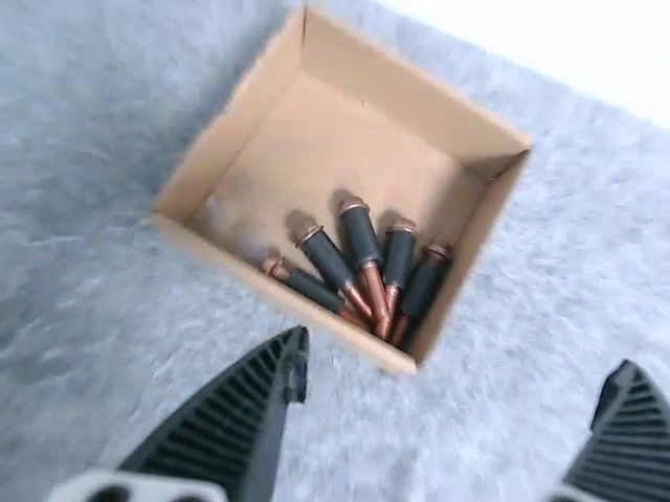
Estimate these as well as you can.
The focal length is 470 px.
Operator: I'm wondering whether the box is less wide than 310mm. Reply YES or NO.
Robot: YES
